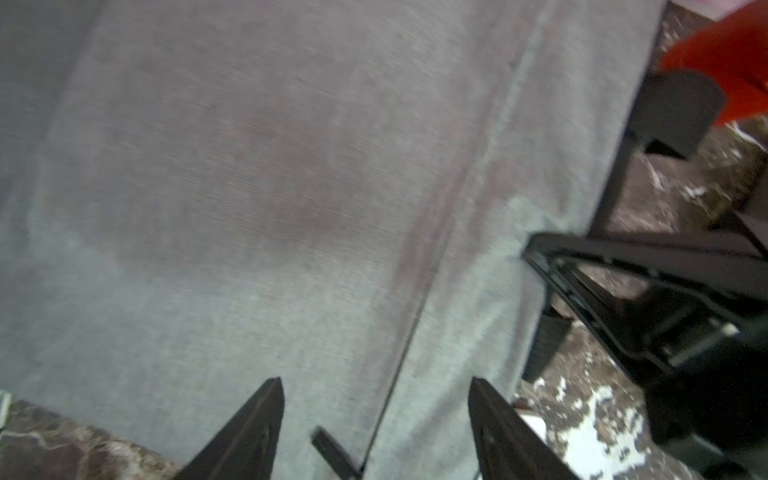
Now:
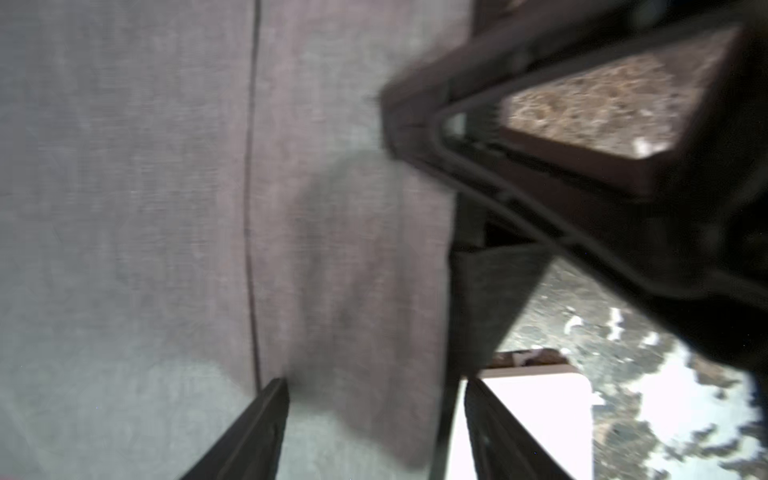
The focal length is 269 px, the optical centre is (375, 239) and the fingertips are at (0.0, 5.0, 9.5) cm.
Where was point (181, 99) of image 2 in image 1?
[400, 176]
